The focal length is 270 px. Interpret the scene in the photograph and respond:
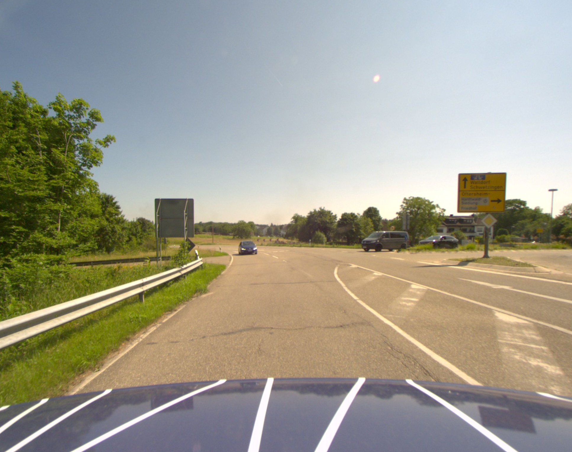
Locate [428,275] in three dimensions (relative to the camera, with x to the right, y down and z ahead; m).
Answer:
(5.33, 1.91, 10.39)

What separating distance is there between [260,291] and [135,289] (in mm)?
3930

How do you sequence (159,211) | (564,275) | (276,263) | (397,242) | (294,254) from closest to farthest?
(564,275) → (159,211) → (276,263) → (294,254) → (397,242)

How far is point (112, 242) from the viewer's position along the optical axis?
30.2 metres

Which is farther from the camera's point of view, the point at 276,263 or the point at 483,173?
the point at 276,263

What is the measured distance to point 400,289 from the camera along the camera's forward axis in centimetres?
811

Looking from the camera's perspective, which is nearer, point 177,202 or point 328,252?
point 177,202

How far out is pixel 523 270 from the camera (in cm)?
1050

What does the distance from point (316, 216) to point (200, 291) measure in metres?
72.3

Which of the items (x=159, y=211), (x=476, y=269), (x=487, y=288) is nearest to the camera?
(x=487, y=288)

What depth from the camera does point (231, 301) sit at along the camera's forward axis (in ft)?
24.3

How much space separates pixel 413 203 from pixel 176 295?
59.1m

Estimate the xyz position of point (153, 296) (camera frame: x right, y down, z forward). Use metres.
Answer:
(-3.76, 2.00, 7.32)

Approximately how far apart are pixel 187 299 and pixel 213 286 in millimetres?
2769

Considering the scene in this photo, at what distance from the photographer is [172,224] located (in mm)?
13709

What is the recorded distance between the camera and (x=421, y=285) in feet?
28.3

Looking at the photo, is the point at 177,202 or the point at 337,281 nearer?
the point at 337,281

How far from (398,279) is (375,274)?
1529 mm

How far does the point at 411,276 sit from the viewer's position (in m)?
10.6

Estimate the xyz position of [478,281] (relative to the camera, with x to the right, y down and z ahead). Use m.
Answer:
(6.20, 1.81, 9.00)

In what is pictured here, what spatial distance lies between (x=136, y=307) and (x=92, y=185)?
28.8 ft

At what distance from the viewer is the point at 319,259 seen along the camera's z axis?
18545mm

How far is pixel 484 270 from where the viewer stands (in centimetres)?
1139
